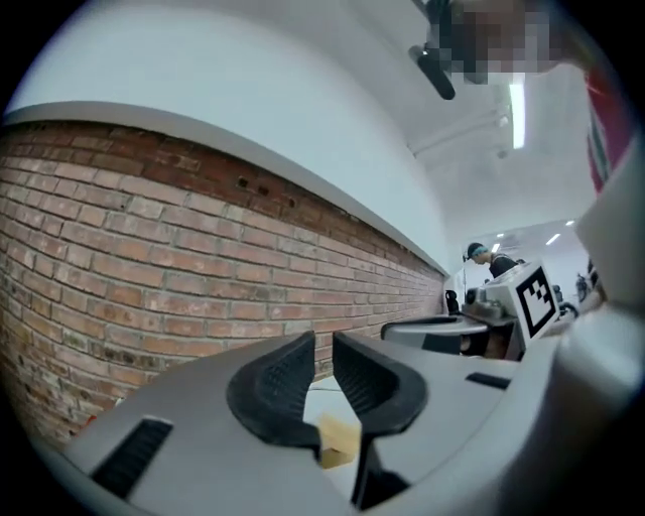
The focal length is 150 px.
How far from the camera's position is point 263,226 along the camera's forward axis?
500mm

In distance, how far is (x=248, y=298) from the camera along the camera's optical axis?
0.440 metres

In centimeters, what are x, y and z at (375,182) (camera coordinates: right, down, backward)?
(28.8, -41.0, -75.7)

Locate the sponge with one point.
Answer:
(341, 439)

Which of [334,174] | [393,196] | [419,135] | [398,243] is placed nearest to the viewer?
[334,174]

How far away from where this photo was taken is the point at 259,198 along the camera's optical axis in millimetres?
499

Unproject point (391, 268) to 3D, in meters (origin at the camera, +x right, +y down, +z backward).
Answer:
(0.497, 0.077, -1.042)

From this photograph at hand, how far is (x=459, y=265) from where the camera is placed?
2.493 meters

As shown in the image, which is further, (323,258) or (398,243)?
(398,243)

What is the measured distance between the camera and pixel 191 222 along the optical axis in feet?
1.177

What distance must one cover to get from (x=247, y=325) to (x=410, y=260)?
139.3cm

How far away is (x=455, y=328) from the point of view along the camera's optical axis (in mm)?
107

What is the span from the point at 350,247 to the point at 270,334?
0.538 m

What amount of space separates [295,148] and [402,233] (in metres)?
0.785

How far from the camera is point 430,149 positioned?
4.777 feet

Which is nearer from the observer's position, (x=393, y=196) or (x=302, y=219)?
(x=302, y=219)

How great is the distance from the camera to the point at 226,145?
359 mm

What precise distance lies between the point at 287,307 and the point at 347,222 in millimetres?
514
